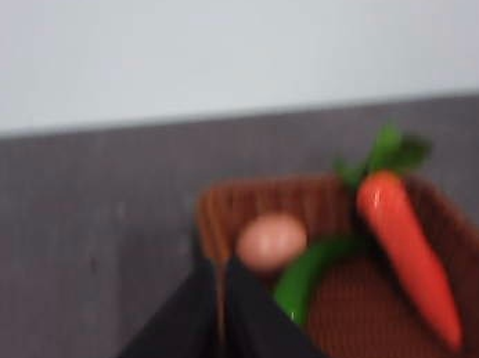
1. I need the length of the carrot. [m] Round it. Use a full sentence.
Measured along its longest side, the carrot is about 0.14 m.
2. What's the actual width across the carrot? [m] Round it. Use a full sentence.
The real width of the carrot is roughly 0.03 m.
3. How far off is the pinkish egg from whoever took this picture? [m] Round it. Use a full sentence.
The estimated depth of the pinkish egg from the camera is 0.47 m.
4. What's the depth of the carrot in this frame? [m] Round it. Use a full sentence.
The image puts the carrot at a depth of 0.48 m.
